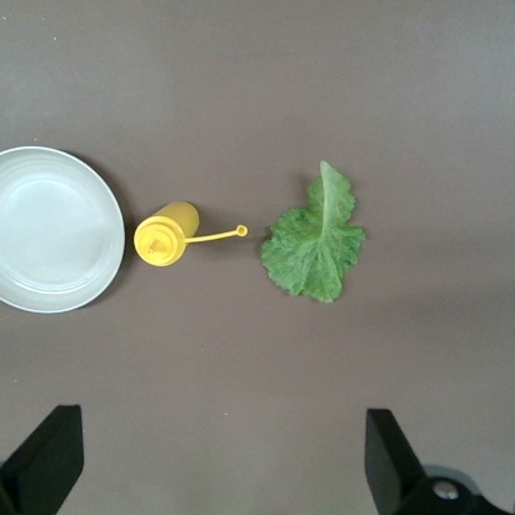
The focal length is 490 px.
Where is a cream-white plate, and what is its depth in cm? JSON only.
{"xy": [39, 223], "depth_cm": 58.0}
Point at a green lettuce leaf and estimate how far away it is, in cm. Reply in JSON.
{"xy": [309, 253], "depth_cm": 58.0}
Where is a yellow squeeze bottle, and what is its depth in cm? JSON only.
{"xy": [164, 235], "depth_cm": 43.5}
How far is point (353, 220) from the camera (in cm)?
59.3
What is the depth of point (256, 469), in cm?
66.2
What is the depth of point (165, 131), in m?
0.57
